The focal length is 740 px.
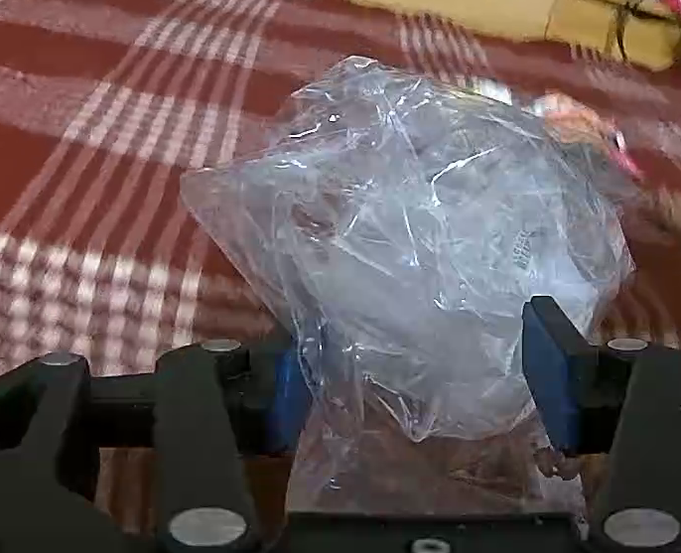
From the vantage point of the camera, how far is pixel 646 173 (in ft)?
1.614

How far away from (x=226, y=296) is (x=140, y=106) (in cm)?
16.3

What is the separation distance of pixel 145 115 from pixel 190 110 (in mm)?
31

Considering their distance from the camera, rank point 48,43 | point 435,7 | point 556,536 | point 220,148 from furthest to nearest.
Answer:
point 435,7 → point 48,43 → point 220,148 → point 556,536

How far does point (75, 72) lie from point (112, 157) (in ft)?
0.360

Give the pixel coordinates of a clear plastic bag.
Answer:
[425,223]

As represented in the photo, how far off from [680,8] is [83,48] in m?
0.719

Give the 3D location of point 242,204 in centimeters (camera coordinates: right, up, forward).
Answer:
(-2.1, 1.5, 16.1)

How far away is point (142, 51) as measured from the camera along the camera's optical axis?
1.545 ft

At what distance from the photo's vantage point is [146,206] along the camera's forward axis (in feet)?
1.011

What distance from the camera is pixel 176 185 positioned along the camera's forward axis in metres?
0.331

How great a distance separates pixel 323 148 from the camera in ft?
0.567

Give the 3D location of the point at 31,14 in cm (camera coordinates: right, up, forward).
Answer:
(-23.2, 18.0, 48.6)

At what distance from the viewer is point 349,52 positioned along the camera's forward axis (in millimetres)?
581

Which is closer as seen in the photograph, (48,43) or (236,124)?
(236,124)

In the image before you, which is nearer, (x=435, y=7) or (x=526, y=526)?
(x=526, y=526)

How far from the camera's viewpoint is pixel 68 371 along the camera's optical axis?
9.6 centimetres

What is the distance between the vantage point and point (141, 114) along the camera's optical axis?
0.384 m
